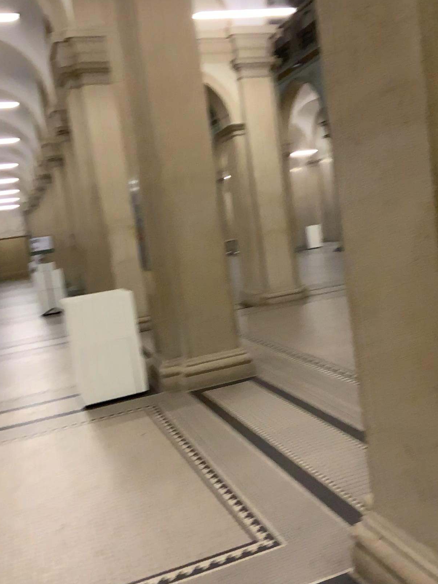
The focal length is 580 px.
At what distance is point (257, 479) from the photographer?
3.40 meters

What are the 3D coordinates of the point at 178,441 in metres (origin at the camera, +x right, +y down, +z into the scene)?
(-0.29, 1.07, 4.19)

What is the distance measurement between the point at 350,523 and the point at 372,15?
224 cm

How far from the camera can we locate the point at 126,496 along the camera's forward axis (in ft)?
11.3

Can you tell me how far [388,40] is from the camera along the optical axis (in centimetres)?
177

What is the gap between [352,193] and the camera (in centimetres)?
208

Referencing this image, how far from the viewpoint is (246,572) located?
2529 millimetres

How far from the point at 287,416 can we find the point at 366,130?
9.44 feet

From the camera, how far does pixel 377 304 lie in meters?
2.05

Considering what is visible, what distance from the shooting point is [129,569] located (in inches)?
106

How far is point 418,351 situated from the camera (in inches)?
74.0

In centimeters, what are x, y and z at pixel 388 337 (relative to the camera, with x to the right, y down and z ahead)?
(59, 16, 201)

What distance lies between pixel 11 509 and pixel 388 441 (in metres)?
2.40

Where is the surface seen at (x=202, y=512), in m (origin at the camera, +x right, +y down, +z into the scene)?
(-0.08, 1.18, 3.11)

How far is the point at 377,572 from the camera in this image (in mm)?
2225
